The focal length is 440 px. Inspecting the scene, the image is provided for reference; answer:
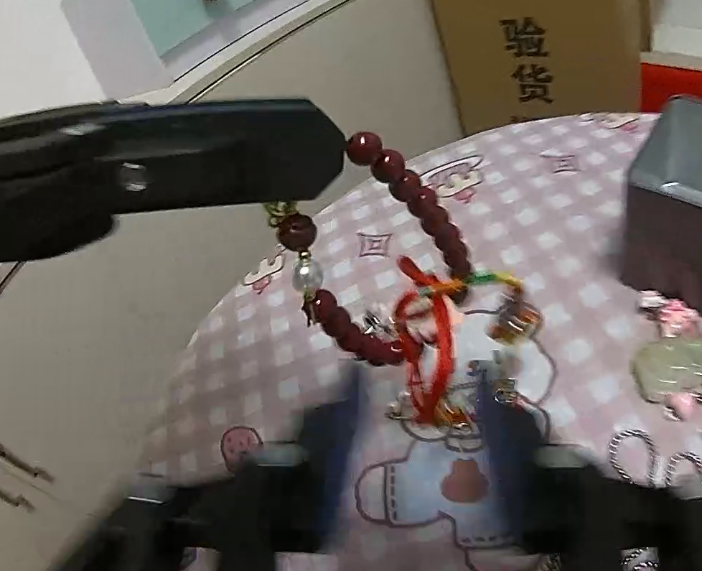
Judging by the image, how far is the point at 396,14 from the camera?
2.736ft

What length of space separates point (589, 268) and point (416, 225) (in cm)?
11.7

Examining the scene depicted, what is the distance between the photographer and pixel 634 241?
17.5 cm

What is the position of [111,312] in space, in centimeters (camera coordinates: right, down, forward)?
(-35.7, 4.2, 58.9)

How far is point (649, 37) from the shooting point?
2.958 ft

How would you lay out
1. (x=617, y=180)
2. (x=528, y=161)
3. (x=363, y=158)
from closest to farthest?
1. (x=363, y=158)
2. (x=617, y=180)
3. (x=528, y=161)

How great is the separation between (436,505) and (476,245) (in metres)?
0.15

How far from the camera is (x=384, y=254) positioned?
28.1 centimetres

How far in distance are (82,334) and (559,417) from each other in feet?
2.04

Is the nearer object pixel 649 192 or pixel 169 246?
pixel 649 192

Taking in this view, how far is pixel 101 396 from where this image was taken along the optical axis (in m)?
0.60

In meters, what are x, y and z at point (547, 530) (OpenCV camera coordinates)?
(0.034, 0.045, 0.066)

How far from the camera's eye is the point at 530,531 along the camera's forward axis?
67 mm

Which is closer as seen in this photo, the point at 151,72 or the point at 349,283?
the point at 349,283

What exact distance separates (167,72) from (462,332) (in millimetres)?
685

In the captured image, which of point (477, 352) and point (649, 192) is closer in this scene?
point (649, 192)

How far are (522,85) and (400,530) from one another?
1008 mm

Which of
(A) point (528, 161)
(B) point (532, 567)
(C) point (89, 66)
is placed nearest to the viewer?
(B) point (532, 567)

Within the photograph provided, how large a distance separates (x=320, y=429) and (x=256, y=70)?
69.5 cm

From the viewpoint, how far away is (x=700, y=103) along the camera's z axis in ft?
0.56

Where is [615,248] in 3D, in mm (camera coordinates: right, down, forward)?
(147, -20, 216)

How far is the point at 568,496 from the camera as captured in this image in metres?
0.07

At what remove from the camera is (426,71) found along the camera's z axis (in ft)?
3.15
